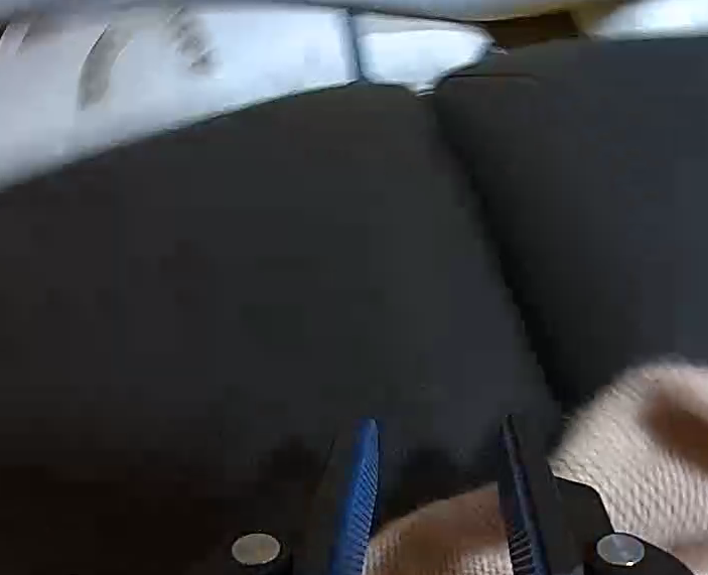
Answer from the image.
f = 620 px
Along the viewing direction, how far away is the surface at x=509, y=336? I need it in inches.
That's 6.2 inches.
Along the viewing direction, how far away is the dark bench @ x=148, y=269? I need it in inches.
That's 7.4 inches.
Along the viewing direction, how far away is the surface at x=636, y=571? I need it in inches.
That's 2.6 inches.
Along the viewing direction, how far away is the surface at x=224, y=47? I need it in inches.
That's 15.6 inches.
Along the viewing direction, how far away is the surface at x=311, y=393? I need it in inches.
That's 6.2 inches.
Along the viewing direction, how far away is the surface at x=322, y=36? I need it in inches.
That's 15.6 inches.
